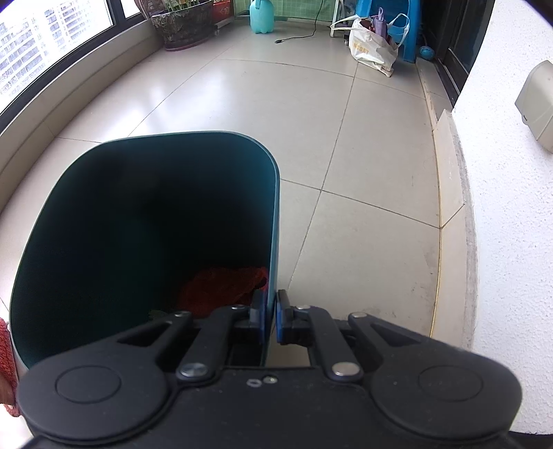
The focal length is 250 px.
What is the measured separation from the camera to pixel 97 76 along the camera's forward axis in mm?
764

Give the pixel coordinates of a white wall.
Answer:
(511, 214)

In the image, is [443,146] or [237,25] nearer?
[443,146]

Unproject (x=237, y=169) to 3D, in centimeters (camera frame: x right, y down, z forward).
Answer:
(-2.6, -5.1, 19.8)

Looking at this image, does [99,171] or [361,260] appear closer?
[99,171]

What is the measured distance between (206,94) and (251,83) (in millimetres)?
153

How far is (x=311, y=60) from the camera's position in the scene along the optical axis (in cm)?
82.6

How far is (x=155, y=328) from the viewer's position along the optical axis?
74mm

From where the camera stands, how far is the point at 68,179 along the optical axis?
6.87 inches

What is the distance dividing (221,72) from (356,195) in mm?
674

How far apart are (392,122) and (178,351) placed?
768 millimetres

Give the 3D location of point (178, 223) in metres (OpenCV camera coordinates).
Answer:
(-0.103, -0.012, 0.279)

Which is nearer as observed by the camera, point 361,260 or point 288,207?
point 361,260

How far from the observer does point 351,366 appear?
2.19 inches

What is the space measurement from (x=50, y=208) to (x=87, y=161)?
55 millimetres

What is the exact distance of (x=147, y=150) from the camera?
0.640ft

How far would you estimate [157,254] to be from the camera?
306mm

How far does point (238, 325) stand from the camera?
88 mm
